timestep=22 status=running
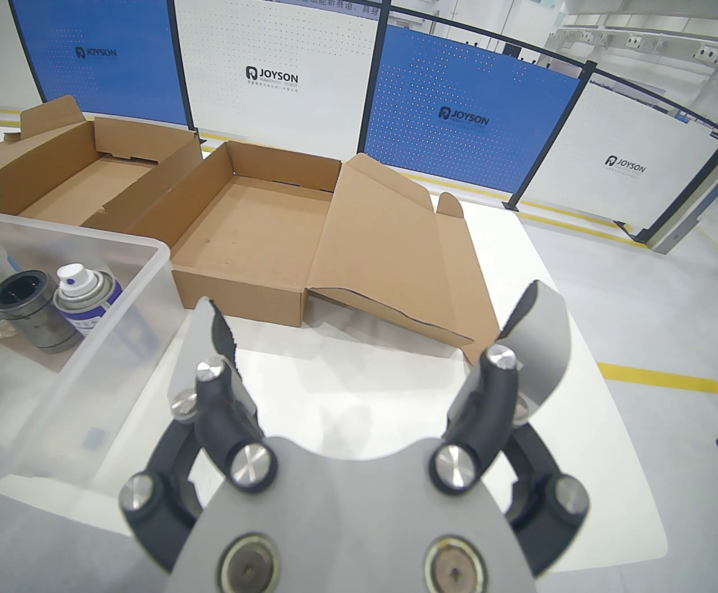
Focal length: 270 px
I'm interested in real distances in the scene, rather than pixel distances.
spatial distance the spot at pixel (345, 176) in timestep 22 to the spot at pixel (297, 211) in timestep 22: 101 millimeters
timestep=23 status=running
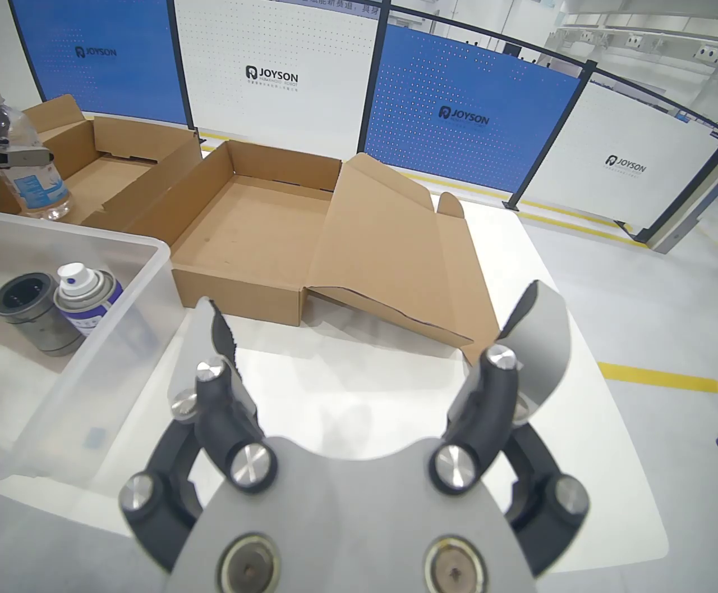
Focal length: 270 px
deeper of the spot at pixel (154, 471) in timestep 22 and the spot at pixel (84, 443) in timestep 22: The spot at pixel (84, 443) in timestep 22
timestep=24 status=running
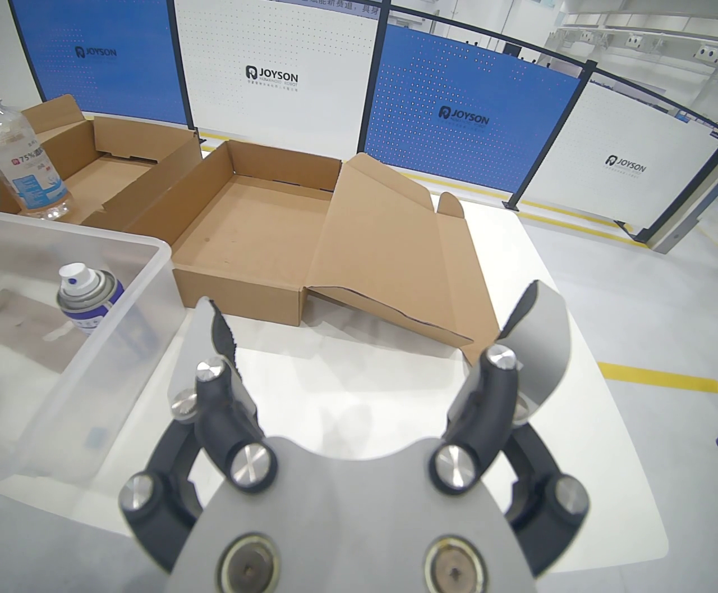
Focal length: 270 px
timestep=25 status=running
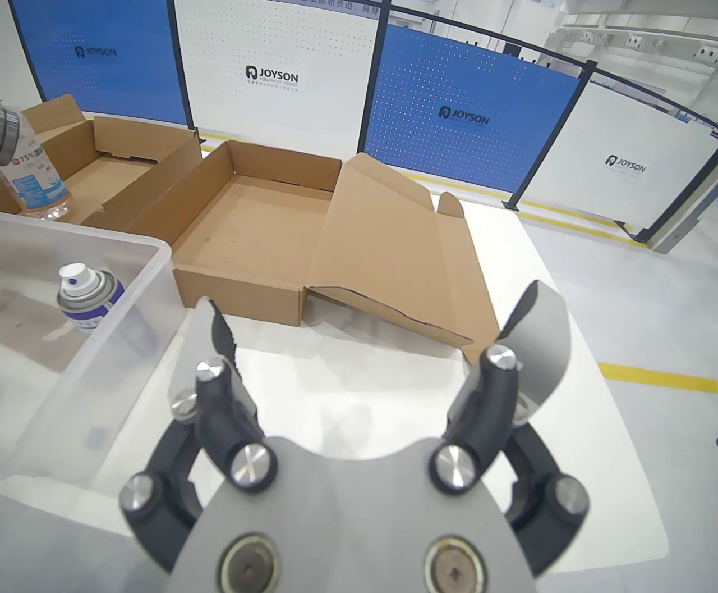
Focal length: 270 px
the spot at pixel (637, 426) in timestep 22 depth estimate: 1116 millimeters
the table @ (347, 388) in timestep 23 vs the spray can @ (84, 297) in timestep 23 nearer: The spray can
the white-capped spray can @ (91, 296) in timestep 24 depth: 190 millimeters
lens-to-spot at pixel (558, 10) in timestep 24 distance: 2047 millimeters
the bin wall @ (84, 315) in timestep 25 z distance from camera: 193 millimeters
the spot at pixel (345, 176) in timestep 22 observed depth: 449 millimeters
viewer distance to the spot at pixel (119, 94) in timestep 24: 2117 millimeters
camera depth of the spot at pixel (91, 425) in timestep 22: 179 millimeters
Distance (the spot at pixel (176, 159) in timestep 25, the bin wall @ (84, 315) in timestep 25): 339 millimeters
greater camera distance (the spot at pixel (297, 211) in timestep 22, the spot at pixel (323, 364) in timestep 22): The spot at pixel (297, 211) in timestep 22
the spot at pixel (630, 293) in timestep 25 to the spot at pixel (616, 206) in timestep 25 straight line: 1013 millimeters
